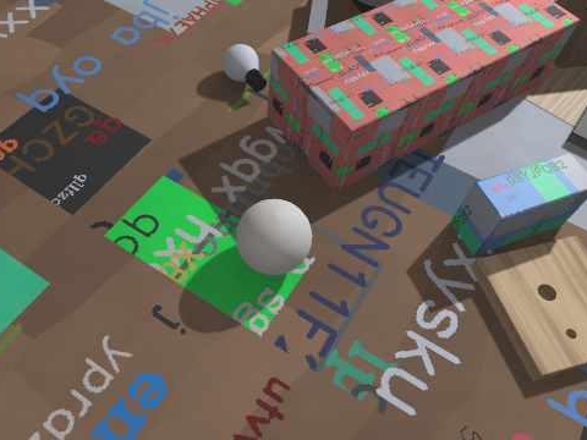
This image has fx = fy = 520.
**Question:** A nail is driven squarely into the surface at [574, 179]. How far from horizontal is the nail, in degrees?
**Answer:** 90 degrees

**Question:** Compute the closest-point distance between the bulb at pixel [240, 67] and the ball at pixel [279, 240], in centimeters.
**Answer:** 11 centimetres

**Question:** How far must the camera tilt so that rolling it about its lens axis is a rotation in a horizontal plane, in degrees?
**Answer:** 34 degrees

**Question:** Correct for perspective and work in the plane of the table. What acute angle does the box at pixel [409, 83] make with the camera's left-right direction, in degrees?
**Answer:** 35 degrees

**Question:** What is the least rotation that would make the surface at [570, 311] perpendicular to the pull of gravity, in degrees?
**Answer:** 0 degrees

